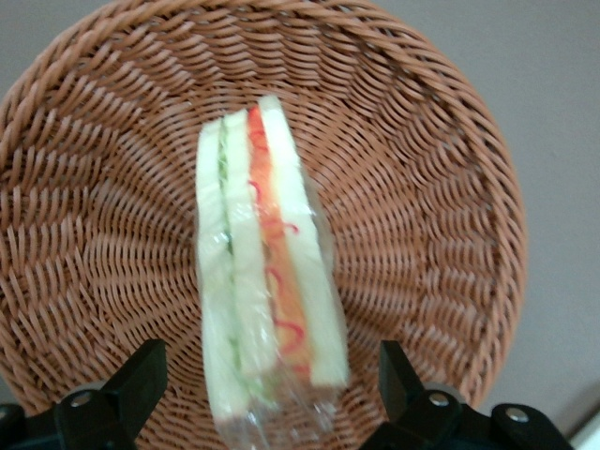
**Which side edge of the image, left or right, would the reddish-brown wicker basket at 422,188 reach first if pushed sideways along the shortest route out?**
right

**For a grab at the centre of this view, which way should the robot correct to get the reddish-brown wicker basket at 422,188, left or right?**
right

